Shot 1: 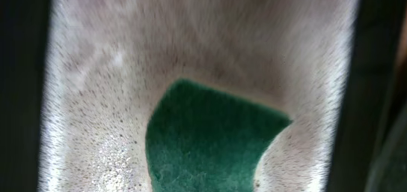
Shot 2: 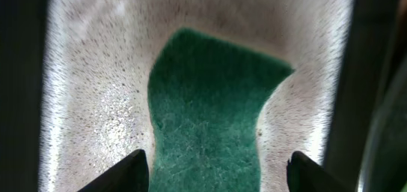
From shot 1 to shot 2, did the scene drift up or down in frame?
up
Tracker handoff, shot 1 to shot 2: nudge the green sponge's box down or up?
up
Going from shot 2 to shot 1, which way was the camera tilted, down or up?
up
